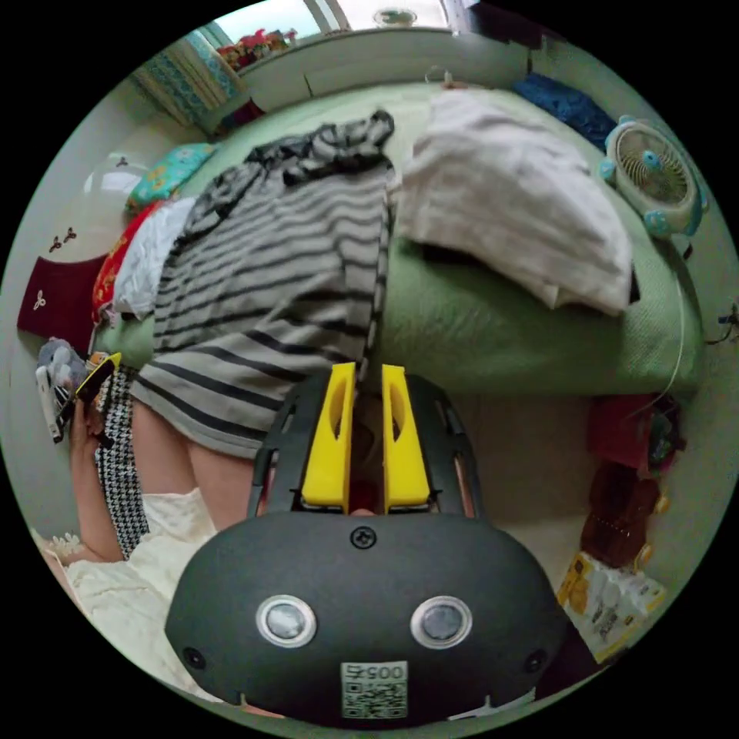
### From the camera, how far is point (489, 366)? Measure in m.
About 0.235 m.

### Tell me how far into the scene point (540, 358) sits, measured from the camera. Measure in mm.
About 212 mm.

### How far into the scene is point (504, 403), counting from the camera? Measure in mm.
608 mm, roughly.

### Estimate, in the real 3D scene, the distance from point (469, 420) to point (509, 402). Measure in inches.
Just about 5.9 in.

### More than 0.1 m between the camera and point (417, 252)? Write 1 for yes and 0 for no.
1

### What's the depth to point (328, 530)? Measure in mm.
Close to 45 mm.

